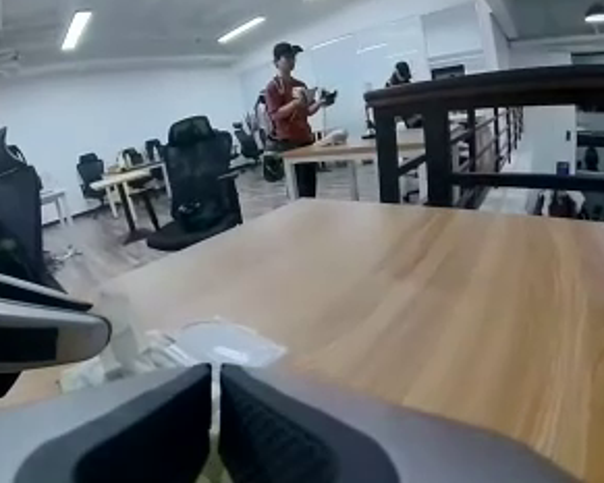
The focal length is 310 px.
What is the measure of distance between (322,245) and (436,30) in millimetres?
5296

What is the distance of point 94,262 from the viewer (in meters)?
2.689

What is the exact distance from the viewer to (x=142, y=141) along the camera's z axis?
15.726 ft

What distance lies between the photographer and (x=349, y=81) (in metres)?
5.157

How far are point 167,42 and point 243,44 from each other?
1.571m

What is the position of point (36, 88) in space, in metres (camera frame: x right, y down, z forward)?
(-4.032, -2.416, 3.382)

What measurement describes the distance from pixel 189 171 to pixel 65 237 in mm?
2912

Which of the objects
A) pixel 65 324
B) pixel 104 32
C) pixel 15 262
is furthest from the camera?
pixel 104 32

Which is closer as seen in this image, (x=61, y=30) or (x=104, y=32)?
(x=61, y=30)

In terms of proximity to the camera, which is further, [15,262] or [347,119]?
[347,119]

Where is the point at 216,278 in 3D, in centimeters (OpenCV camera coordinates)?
(-12.7, 5.9, 46.5)

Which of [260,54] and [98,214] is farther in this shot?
[260,54]

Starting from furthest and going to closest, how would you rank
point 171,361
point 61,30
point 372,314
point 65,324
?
1. point 61,30
2. point 372,314
3. point 171,361
4. point 65,324

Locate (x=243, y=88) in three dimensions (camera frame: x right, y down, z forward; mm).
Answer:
(-1070, -3117, 5835)

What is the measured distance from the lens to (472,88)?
0.653 m

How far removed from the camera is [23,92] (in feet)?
10.680

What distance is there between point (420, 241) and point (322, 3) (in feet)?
18.988

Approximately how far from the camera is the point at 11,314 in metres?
0.112

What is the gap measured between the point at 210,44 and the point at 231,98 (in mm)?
1172

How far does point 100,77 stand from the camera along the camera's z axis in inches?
161.27

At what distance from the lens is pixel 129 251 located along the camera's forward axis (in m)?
2.884

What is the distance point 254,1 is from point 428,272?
6480 millimetres

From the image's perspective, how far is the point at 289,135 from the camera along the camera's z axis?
2414mm
